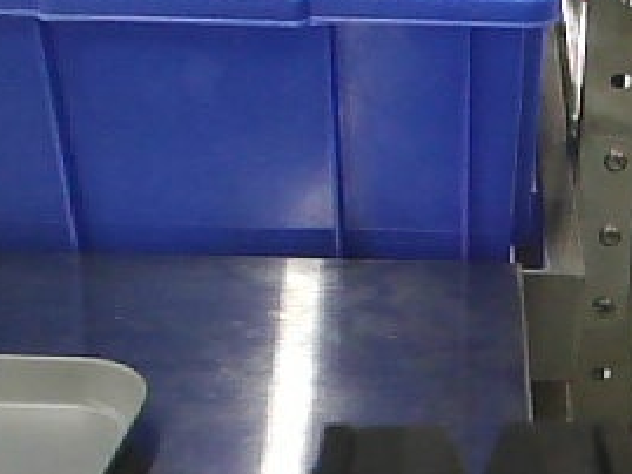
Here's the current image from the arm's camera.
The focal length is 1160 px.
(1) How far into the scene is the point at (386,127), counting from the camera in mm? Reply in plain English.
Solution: 556 mm, roughly.
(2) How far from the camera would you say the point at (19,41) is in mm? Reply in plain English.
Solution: 558 mm or so.
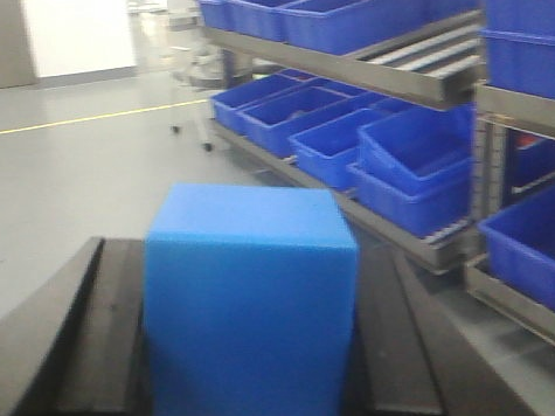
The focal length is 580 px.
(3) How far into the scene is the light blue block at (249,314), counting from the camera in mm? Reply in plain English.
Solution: 95 mm, roughly.
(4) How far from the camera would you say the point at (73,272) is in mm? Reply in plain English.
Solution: 99 mm or so.
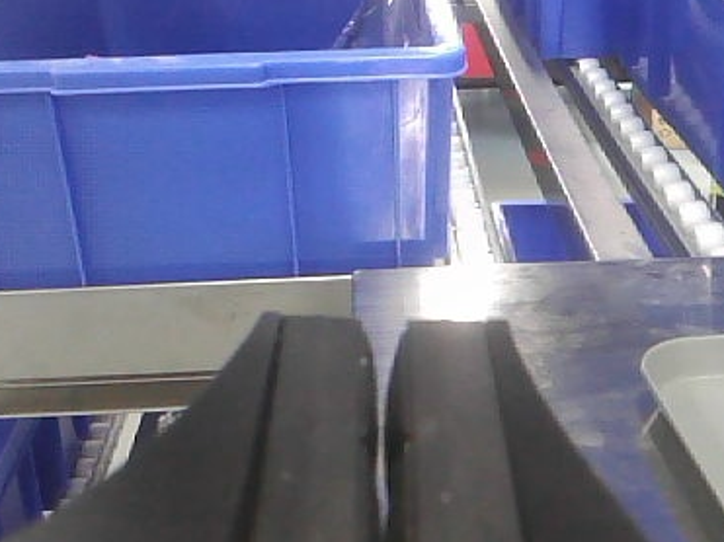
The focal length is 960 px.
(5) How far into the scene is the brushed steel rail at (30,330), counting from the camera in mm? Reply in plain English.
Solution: 617 mm, roughly.
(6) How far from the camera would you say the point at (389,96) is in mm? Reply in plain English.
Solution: 558 mm or so.
